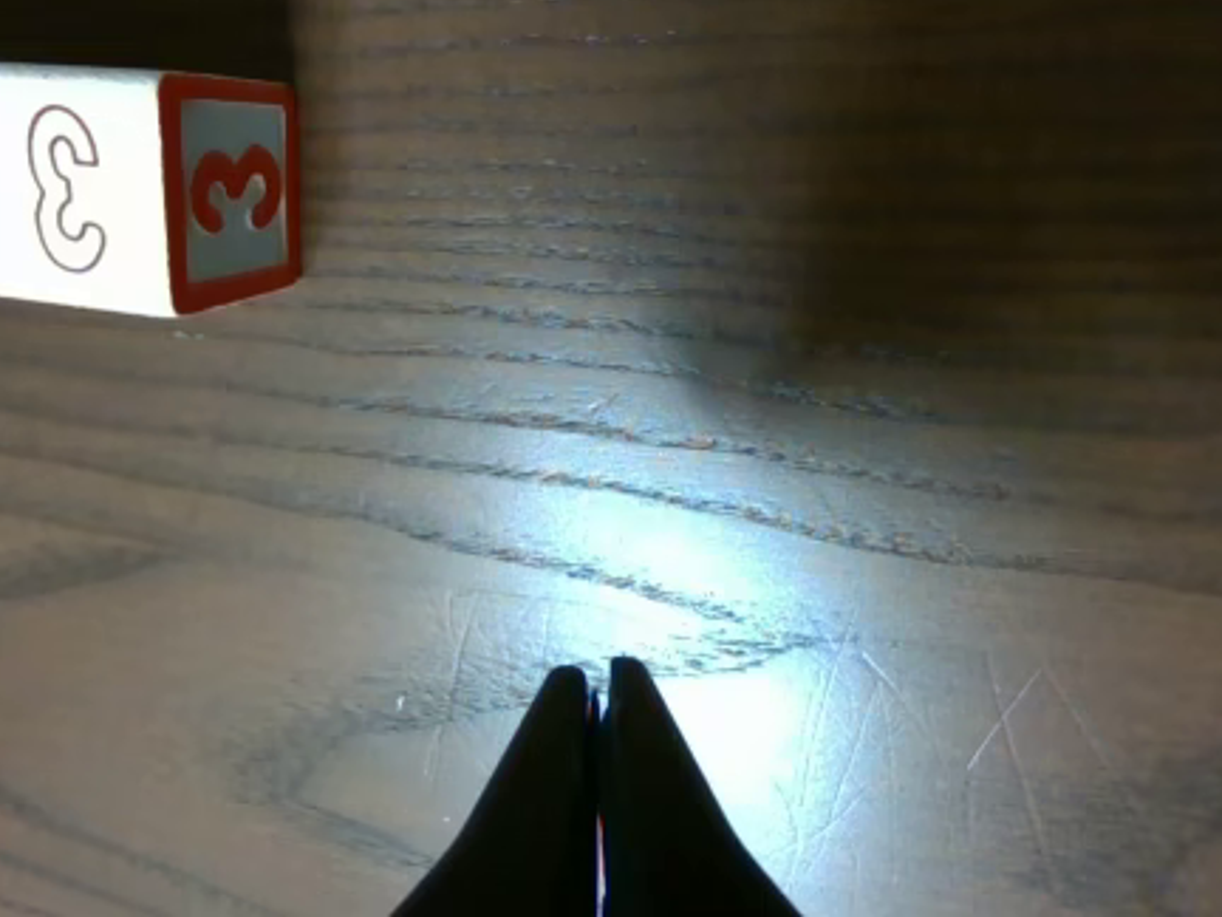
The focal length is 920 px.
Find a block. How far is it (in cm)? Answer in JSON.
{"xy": [125, 165], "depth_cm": 10.7}
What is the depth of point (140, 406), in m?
0.154
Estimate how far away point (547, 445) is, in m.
0.135
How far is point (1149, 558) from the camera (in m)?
0.117
